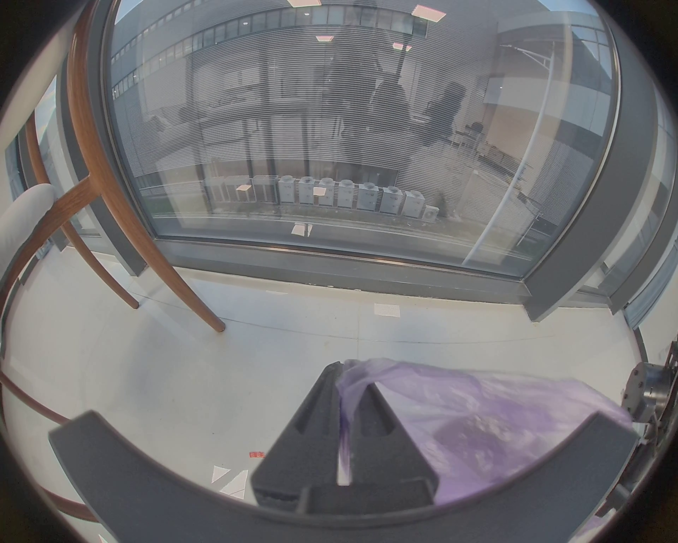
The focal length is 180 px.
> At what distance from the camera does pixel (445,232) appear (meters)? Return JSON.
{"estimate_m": 0.445}
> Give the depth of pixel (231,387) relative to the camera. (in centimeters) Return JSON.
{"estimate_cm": 30.1}
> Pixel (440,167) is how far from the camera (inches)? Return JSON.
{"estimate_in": 13.2}
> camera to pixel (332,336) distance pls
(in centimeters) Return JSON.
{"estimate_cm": 39.9}
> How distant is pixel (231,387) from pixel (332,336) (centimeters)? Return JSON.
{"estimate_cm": 24.1}
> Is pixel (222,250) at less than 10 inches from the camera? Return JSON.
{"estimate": false}
